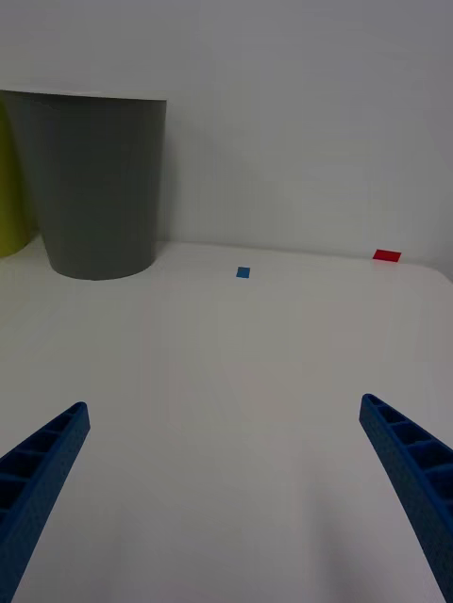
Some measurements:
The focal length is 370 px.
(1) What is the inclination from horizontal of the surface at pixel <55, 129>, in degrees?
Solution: 79°
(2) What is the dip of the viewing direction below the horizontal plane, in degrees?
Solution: 29°
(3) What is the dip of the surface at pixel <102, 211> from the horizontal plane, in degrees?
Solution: 82°
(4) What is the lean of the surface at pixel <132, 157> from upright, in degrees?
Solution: 8°
